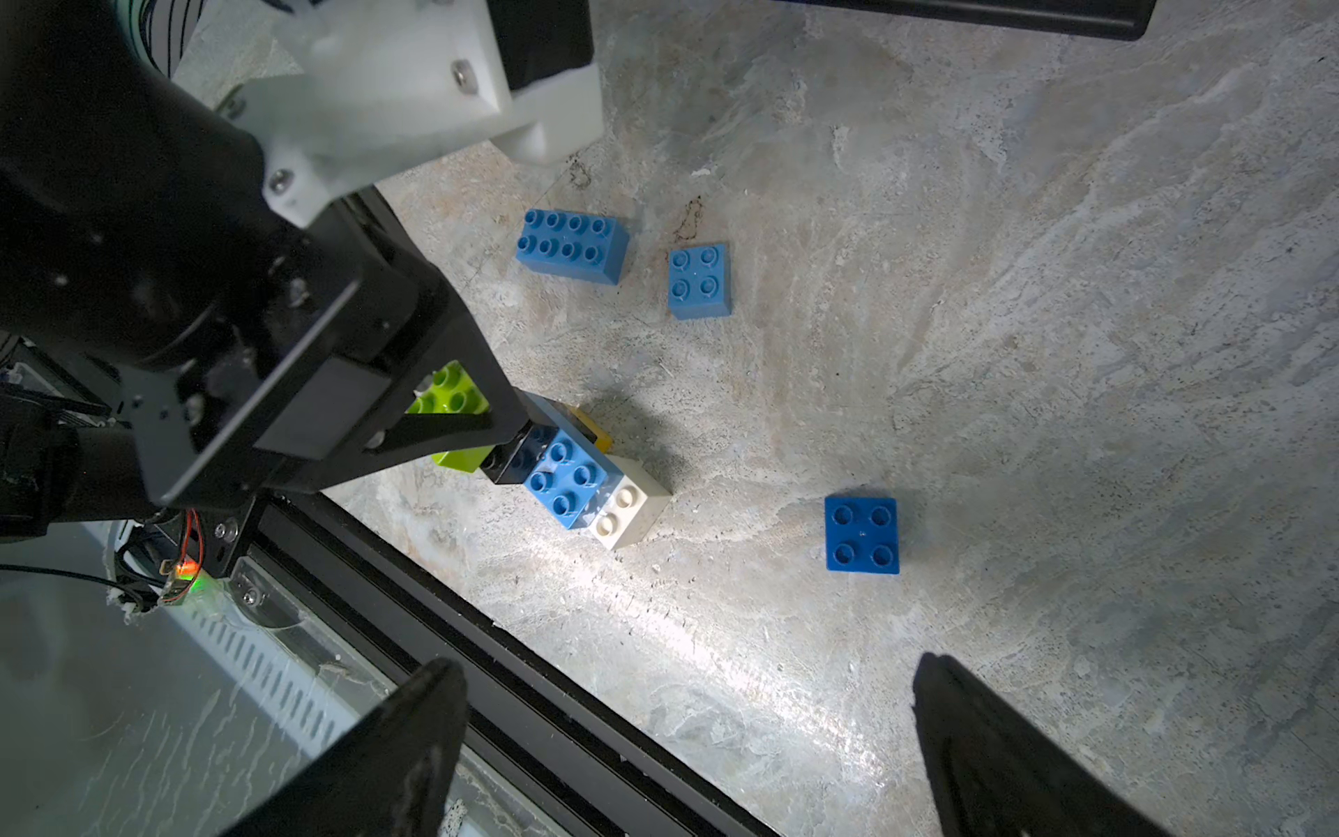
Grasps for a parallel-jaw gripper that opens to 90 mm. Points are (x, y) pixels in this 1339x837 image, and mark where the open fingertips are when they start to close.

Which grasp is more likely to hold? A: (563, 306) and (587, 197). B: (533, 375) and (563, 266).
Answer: A

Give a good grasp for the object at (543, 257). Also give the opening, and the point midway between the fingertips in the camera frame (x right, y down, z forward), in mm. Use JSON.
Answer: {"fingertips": [[565, 296], [585, 206]], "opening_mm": 53, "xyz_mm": [-64, -93, 288]}

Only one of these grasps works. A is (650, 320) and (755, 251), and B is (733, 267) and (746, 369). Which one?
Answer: A

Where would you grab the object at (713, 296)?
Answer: [[657, 292], [750, 282]]

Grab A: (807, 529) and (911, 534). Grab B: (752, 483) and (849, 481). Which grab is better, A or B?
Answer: A

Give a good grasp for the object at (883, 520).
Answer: [[801, 529], [916, 534]]

